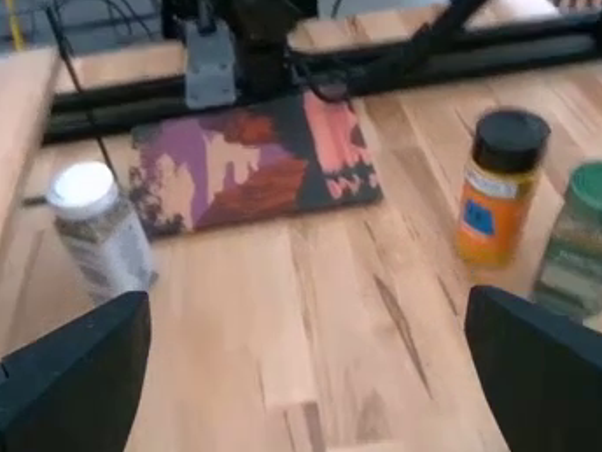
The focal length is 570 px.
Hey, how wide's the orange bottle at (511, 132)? Maybe 4.1 cm.
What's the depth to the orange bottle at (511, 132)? Approximately 34.9 cm.
